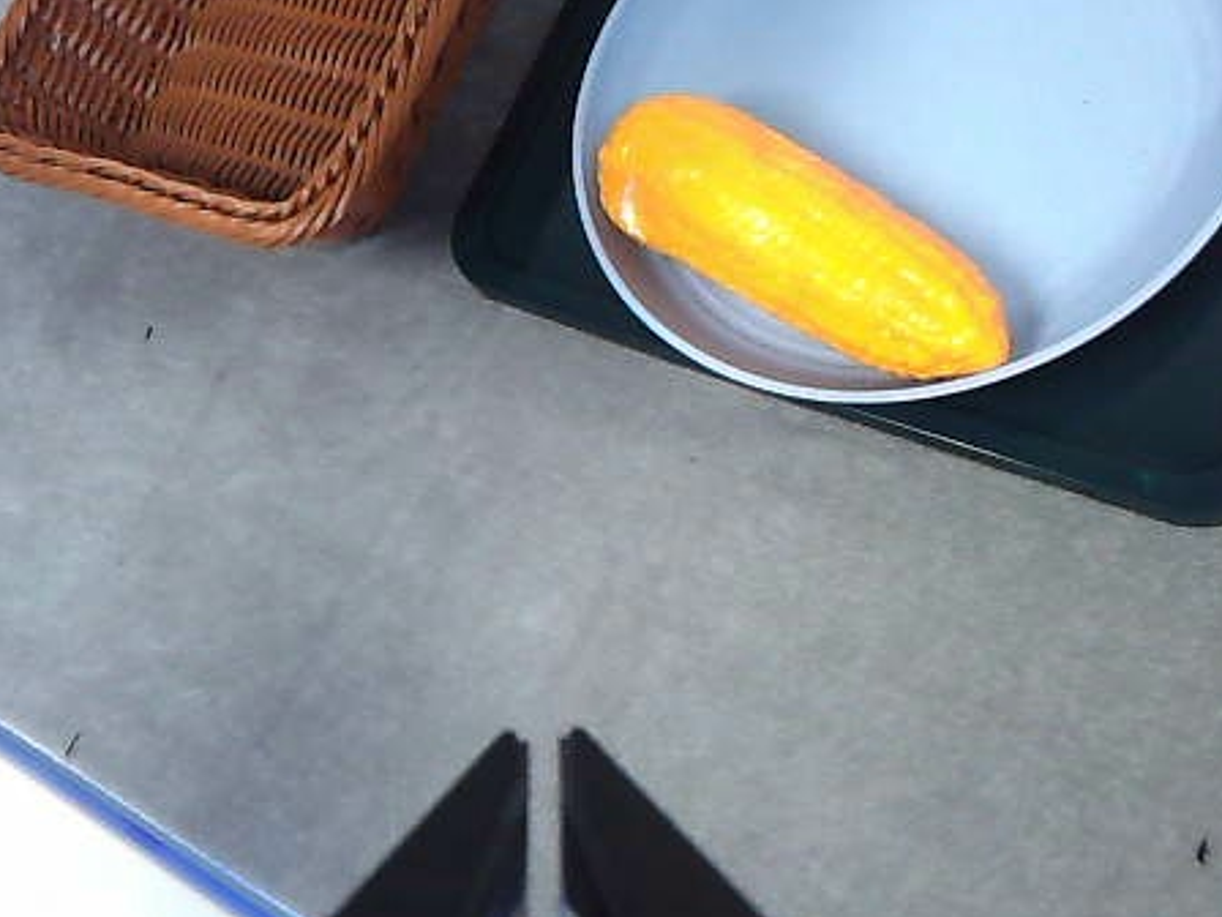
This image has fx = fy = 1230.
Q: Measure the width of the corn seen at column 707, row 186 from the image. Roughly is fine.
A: About 4cm.
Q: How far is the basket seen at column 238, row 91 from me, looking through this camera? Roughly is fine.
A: Roughly 48cm from the viewpoint.
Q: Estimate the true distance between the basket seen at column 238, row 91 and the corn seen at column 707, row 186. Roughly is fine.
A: 23cm
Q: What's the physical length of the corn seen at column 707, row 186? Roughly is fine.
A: around 13cm
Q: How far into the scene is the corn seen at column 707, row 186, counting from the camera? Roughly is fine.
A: It's 34cm away.
